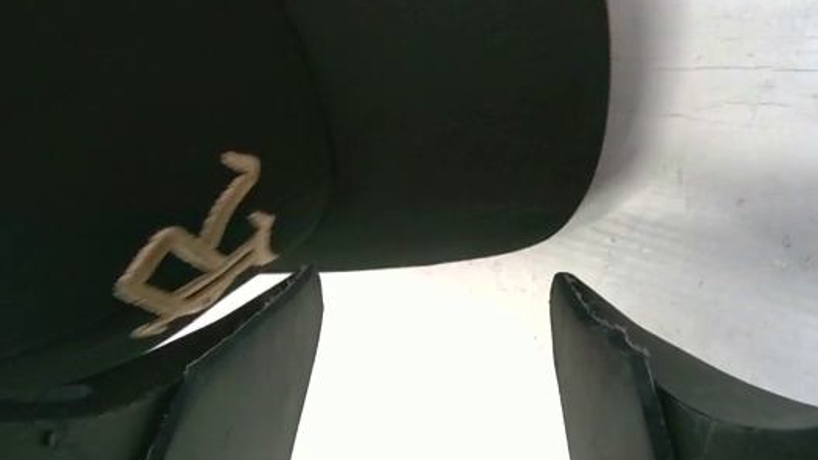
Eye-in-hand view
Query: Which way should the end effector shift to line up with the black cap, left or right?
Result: For alignment with the black cap, the direction of travel is left.
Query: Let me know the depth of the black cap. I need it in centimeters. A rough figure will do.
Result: In this image, the depth of the black cap is roughly 13 cm.
